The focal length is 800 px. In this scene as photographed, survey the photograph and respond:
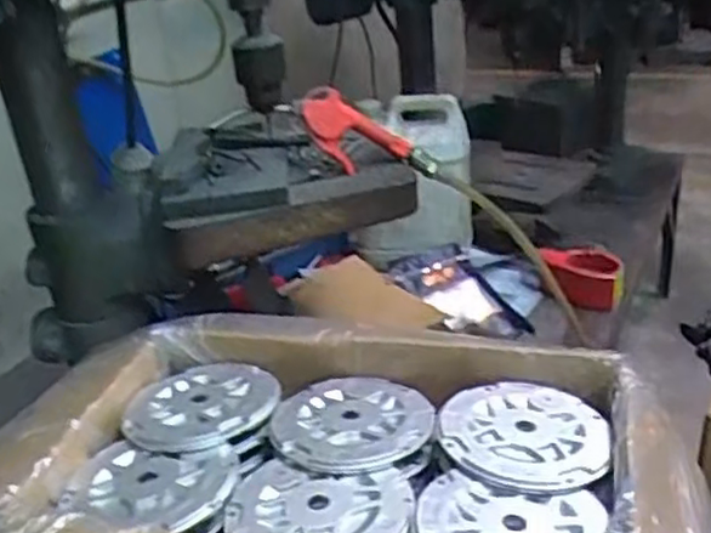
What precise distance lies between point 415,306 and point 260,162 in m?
0.328

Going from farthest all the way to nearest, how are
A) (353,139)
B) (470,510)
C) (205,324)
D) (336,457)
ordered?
(353,139) > (205,324) > (336,457) > (470,510)

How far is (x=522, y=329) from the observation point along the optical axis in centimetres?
111.0

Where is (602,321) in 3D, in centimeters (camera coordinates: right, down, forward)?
(34.7, 7.7, 112.2)

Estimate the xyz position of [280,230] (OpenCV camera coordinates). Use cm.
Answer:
(-7.4, -3.6, 79.1)

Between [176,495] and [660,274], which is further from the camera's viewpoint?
[660,274]

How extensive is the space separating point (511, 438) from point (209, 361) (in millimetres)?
305

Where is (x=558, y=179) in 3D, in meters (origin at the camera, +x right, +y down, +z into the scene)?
(0.384, -0.165, 1.506)

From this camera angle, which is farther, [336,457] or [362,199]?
[362,199]

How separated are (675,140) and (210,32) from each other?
5.844 feet

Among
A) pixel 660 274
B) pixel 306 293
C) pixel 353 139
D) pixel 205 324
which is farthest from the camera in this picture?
pixel 660 274

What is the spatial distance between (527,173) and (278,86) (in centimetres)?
83.9

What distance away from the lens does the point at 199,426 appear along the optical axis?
66.8 centimetres

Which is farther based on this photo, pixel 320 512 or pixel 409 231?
pixel 409 231

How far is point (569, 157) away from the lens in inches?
64.01

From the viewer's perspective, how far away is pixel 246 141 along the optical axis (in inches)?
33.80

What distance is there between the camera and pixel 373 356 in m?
0.727

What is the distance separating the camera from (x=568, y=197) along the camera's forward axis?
5.261 ft

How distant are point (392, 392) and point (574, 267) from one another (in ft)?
1.656

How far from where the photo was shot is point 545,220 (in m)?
1.580

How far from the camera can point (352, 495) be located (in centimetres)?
60.0

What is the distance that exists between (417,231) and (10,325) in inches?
26.22

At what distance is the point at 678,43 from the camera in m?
1.644
